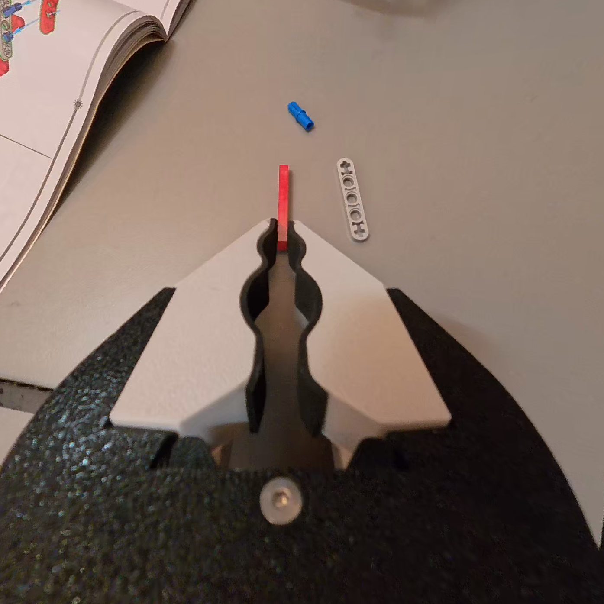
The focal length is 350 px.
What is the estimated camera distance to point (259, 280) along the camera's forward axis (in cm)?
10.1

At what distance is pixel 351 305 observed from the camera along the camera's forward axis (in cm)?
9.3

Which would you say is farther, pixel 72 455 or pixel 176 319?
pixel 176 319

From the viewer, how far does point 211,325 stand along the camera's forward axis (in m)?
0.085

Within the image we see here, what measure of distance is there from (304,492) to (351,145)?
0.484ft

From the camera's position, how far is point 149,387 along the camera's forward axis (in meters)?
0.071

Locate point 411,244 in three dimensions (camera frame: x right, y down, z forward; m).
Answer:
(0.048, -0.026, 0.155)

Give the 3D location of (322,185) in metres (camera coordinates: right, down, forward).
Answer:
(0.009, -0.055, 0.155)

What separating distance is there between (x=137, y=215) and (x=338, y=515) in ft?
0.456

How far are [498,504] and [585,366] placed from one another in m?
0.127

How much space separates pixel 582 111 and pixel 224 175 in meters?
0.179

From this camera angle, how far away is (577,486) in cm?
14.6

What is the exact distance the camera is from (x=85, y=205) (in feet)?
0.475

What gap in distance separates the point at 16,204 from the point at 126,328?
0.359 feet

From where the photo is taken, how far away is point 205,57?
15.9 centimetres

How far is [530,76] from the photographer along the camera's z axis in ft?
0.562

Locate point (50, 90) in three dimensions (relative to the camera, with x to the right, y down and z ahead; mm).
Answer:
(-107, -90, 133)

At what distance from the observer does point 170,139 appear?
5.98 inches

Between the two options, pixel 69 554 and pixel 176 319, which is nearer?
pixel 69 554

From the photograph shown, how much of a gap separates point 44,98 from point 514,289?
8.56 inches
